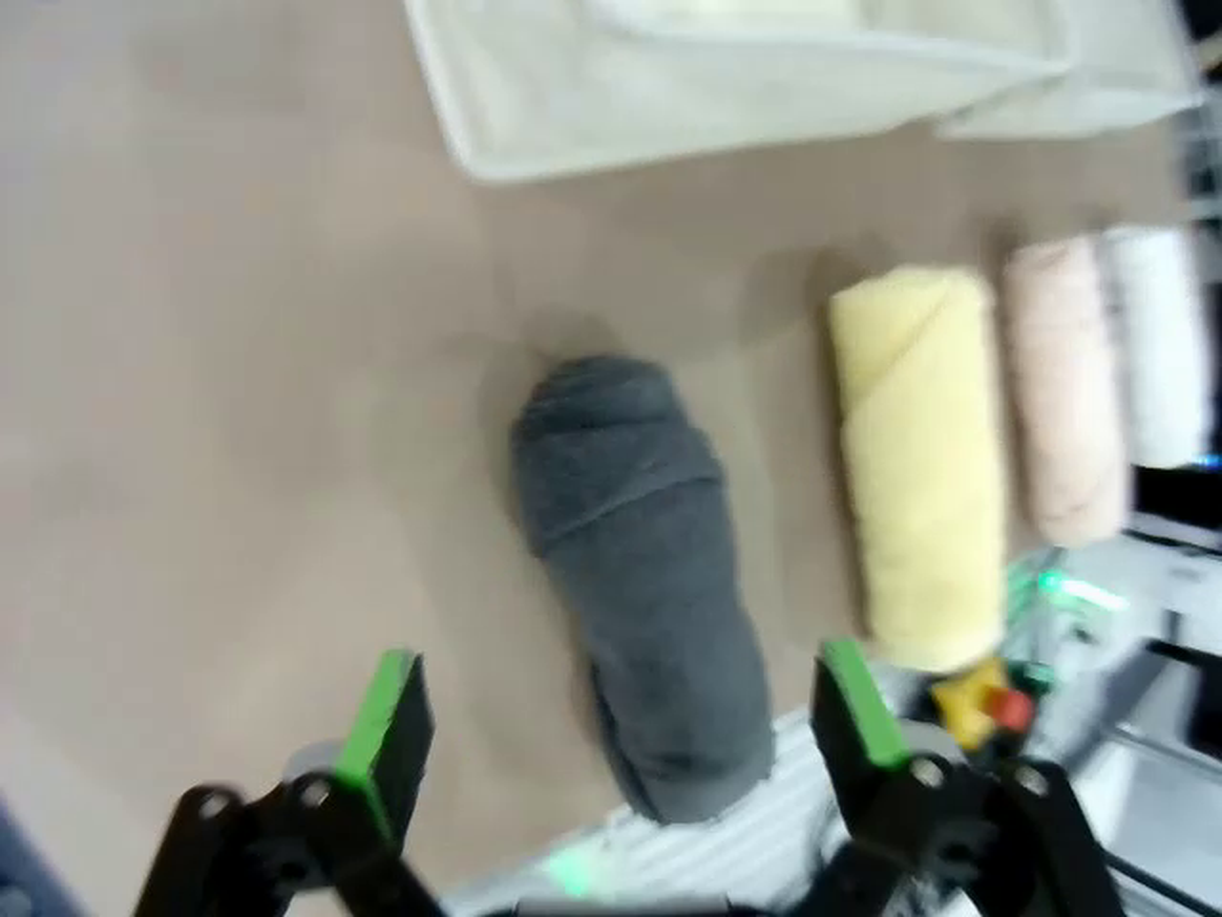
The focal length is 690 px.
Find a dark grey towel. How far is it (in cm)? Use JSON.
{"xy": [621, 488], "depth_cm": 24.0}
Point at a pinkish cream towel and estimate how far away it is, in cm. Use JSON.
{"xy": [1062, 352], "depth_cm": 37.8}
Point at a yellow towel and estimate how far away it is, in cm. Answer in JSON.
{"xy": [909, 329], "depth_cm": 30.8}
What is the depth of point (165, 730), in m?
0.238
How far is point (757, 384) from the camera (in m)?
0.340
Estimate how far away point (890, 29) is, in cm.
33.6
